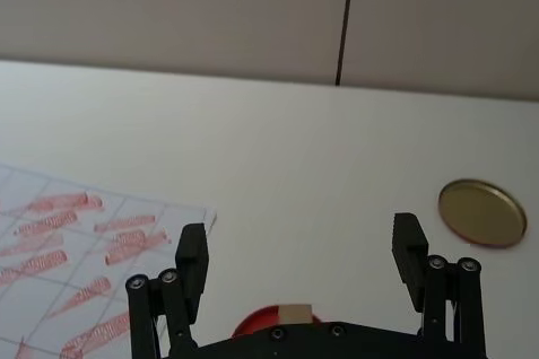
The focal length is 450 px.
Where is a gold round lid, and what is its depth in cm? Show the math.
Location: (480, 210)
Edge pixels: (438, 202), (527, 224)
Apparent size = sqrt((527 - 438)^2 + (224 - 202)^2) = 92 px
Real size: about 6.8 cm
Depth = focal length * real size / apparent size = 450 * 6.8 / 92 = 33.3 cm
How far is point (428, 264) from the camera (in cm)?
14.8
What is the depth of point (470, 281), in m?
0.145
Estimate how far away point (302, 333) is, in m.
0.121
